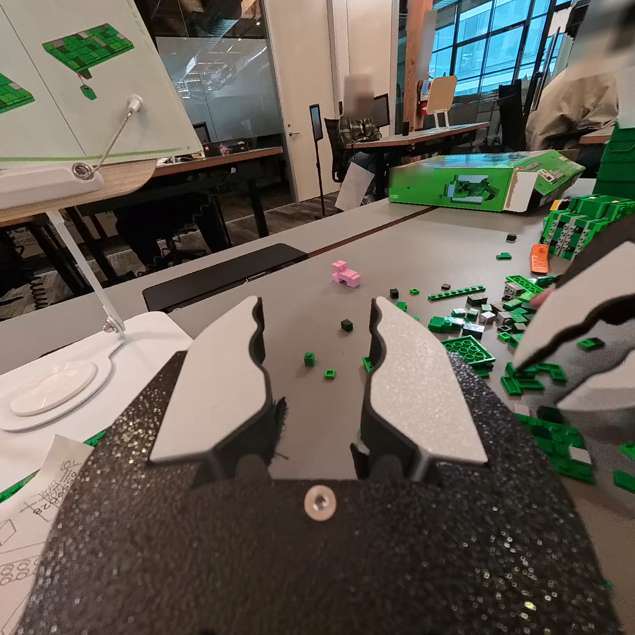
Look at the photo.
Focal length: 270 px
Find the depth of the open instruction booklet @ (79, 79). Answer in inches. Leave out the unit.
8.0
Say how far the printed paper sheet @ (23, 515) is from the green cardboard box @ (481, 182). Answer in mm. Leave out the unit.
703
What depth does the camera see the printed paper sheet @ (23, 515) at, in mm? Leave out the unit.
151
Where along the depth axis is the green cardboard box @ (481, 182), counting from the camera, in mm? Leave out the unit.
509
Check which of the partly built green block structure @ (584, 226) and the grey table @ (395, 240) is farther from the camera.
grey table
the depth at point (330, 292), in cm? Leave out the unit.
34.3
